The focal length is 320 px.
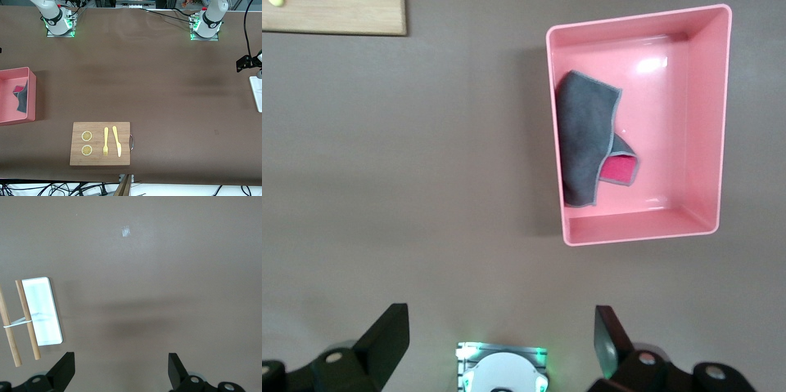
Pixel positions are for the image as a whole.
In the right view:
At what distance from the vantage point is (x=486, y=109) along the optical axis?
54.6 centimetres

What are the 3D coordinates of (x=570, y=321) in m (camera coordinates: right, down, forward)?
(0.093, 0.256, 0.649)

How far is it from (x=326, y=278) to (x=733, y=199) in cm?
80.9

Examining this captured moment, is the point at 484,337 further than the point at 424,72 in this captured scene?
Yes

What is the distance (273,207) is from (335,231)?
0.407ft

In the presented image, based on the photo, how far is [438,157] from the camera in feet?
1.872

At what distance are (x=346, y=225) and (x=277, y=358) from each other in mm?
386

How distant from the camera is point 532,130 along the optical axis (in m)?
0.556

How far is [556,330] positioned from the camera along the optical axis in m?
0.657

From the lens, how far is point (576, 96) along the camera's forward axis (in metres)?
0.517

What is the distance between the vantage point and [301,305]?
668 mm

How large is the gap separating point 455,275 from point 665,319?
0.432m

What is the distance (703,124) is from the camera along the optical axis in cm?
49.3

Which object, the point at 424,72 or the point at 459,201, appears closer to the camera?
the point at 424,72

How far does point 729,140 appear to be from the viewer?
1.779 ft

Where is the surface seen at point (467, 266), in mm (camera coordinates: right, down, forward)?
(-116, 137, 626)
